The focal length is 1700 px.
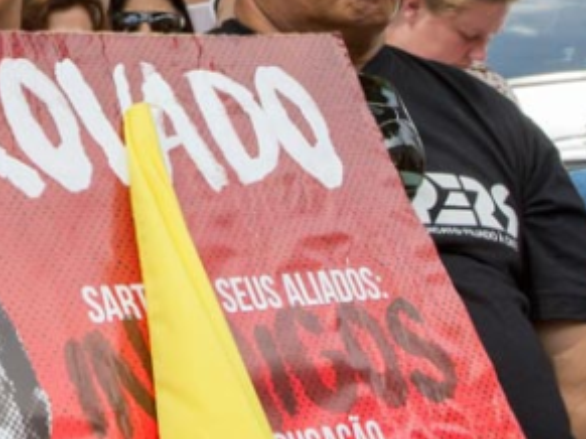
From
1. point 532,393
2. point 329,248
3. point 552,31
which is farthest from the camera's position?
point 552,31

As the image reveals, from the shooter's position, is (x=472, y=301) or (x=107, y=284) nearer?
(x=107, y=284)

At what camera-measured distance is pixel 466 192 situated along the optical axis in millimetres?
2440

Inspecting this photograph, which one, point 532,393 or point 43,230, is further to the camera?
point 532,393

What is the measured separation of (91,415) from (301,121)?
48 cm

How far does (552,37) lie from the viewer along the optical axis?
217 inches

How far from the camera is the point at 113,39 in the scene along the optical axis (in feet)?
5.87

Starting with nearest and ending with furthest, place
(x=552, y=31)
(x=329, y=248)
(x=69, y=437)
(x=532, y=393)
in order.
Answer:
(x=69, y=437) → (x=329, y=248) → (x=532, y=393) → (x=552, y=31)

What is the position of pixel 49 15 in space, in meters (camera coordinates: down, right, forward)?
(-0.51, -0.61, 4.23)

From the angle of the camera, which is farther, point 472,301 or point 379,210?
point 472,301

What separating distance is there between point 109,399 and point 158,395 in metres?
0.05

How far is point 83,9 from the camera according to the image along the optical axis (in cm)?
430

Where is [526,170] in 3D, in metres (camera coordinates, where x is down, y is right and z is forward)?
(-0.07, 0.35, 2.57)

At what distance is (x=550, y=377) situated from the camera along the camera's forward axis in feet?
7.84

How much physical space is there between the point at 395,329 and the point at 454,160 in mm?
750

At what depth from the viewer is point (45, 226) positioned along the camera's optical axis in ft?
5.26

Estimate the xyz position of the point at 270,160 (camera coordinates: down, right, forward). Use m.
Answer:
(-0.06, -0.02, 1.80)

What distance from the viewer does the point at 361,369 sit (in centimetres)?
171

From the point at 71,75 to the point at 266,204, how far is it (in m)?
0.24

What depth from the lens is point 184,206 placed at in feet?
5.56

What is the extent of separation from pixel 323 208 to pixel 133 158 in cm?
25

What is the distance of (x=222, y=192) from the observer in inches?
68.6

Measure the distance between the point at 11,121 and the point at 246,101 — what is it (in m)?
0.29
